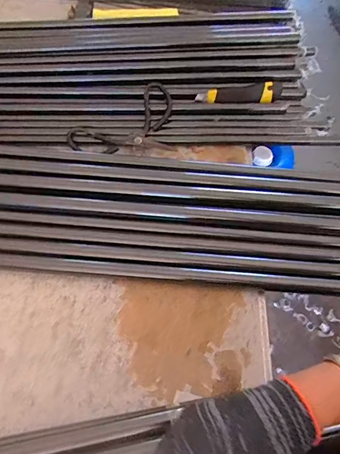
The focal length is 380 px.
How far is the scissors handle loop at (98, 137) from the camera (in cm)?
65.3
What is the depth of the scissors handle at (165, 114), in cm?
67.7
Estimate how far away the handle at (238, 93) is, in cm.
71.3
